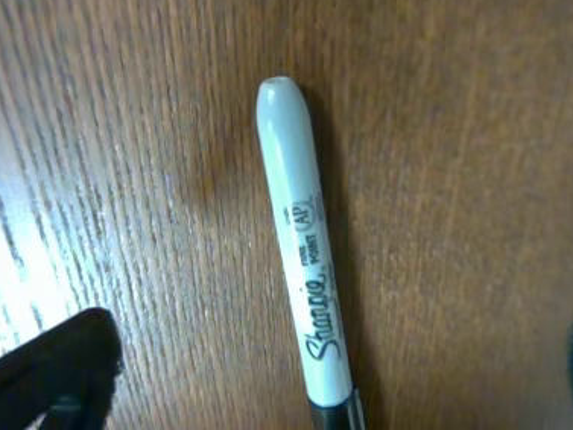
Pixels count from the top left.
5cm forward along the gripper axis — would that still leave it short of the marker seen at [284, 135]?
Nope

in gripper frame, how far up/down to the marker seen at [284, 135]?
It's 3.0cm up in the gripper's frame.

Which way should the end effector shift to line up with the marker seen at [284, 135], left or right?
Confirmed: left.

